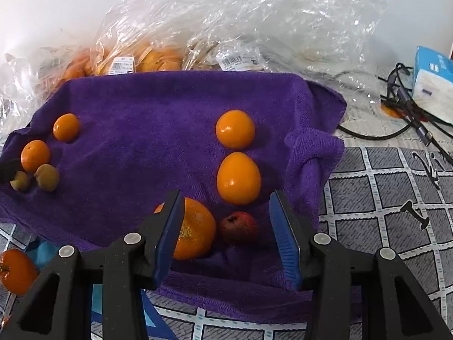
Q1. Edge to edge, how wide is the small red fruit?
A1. I'd say 0.9 inches.

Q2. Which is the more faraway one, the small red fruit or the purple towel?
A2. The purple towel is further away.

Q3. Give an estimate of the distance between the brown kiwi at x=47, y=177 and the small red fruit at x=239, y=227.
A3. Best guess: 7.2 inches.

